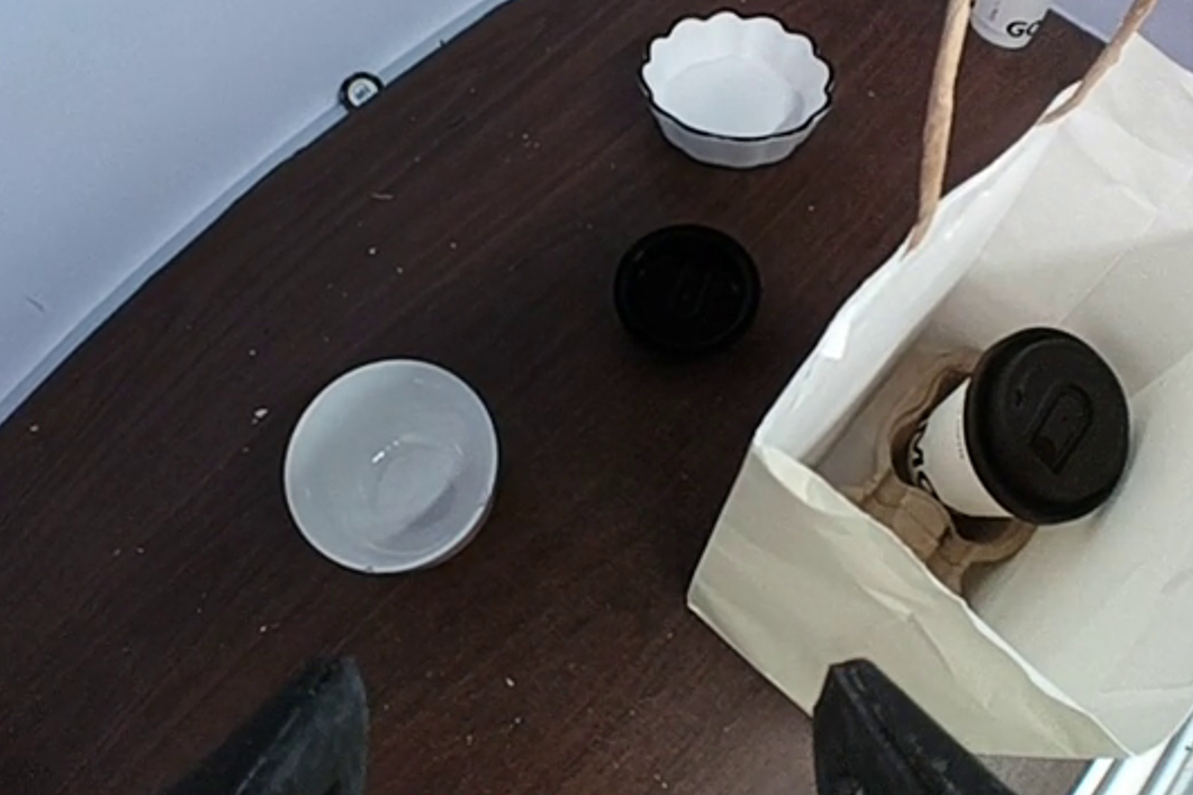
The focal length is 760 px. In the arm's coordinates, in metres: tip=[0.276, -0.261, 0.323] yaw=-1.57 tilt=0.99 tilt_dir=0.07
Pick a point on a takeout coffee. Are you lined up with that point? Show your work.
Takeout coffee: at (1025, 445)
Spot straight below the gripper: (646, 727)
Offset right in the picture ≈ 0.165 m
Offset up in the picture ≈ 0.097 m
Picture right, in the arm's axes = (cos(yaw), sin(yaw)) = (cos(-1.57), sin(-1.57)) = (0.001, -1.000)
Picture up, in the arm's axes = (-sin(yaw), cos(yaw)) = (1.000, 0.001)
Move = offset right * picture right + offset up * picture up = 0.165 * (0.001, -1.000) + 0.097 * (1.000, 0.001) = (0.097, -0.165) m
Goal = tip + move = (0.276, -0.261) + (0.097, -0.165) = (0.373, -0.426) m
Length of the move = sqrt(0.097^2 + (-0.165)^2) = 0.191 m
Lined up (within 0.02 m)? 0.191 >= 0.02, so no
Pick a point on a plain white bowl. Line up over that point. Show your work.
Plain white bowl: at (392, 459)
Spot straight below the gripper: (646, 727)
Offset right in the picture ≈ -0.143 m
Offset up in the picture ≈ 0.146 m
Picture right, in the arm's axes = (cos(yaw), sin(yaw)) = (cos(-1.57), sin(-1.57)) = (0.001, -1.000)
Picture up, in the arm's axes = (-sin(yaw), cos(yaw)) = (1.000, 0.001)
Move = offset right * picture right + offset up * picture up = -0.143 * (0.001, -1.000) + 0.146 * (1.000, 0.001) = (0.146, 0.143) m
Goal = tip + move = (0.276, -0.261) + (0.146, 0.143) = (0.422, -0.118) m
Length of the move = sqrt(0.146^2 + 0.143^2) = 0.204 m
Lined up already (within 0.02 m)? 0.204 >= 0.02, so no
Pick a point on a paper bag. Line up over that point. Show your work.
Paper bag: at (1126, 227)
Spot straight below the gripper: (646, 727)
Offset right in the picture ≈ 0.200 m
Offset up in the picture ≈ 0.156 m
Picture right, in the arm's axes = (cos(yaw), sin(yaw)) = (cos(-1.57), sin(-1.57)) = (0.001, -1.000)
Picture up, in the arm's axes = (-sin(yaw), cos(yaw)) = (1.000, 0.001)
Move = offset right * picture right + offset up * picture up = 0.200 * (0.001, -1.000) + 0.156 * (1.000, 0.001) = (0.156, -0.200) m
Goal = tip + move = (0.276, -0.261) + (0.156, -0.200) = (0.432, -0.461) m
Length of the move = sqrt(0.156^2 + (-0.200)^2) = 0.254 m
Lined up already (within 0.02 m)? 0.254 >= 0.02, so no
